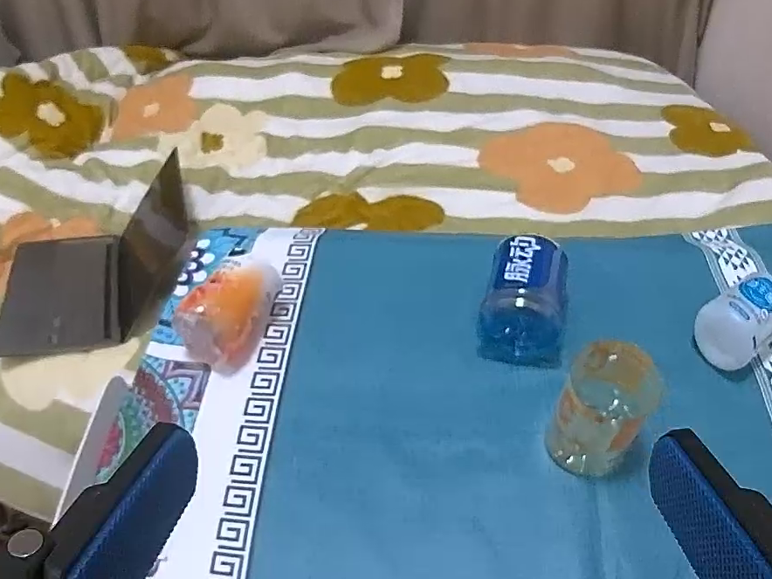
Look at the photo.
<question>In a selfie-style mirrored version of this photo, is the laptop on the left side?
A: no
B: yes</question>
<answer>A</answer>
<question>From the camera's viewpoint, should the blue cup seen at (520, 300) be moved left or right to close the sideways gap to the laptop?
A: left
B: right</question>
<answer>A</answer>
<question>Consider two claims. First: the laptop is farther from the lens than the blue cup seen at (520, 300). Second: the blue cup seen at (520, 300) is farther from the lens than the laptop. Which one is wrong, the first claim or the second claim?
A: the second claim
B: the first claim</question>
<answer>A</answer>
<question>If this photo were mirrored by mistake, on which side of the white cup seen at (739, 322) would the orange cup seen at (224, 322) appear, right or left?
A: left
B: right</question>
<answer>B</answer>
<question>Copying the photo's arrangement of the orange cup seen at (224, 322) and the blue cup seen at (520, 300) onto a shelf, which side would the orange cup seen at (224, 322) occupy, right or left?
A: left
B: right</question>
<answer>A</answer>
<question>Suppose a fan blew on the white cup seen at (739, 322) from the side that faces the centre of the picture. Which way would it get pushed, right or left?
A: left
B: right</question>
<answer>B</answer>
